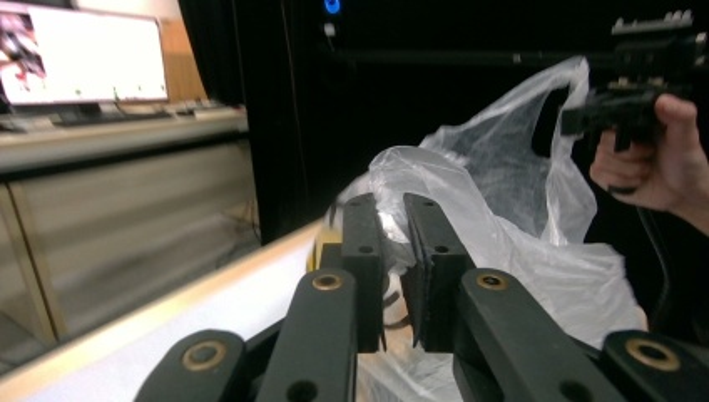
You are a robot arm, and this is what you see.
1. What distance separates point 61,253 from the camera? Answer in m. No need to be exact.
Looking through the camera, point 61,253 is about 1.33 meters away.
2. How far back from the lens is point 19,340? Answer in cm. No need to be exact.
The camera sees point 19,340 at a depth of 133 centimeters.
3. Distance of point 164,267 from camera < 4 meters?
yep
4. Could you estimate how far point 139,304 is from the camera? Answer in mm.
Point 139,304 appears at a camera distance of 1553 millimeters.
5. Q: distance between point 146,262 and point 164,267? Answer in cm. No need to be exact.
Between point 146,262 and point 164,267, the distance is 10 centimeters.
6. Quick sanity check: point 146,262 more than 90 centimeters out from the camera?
yep
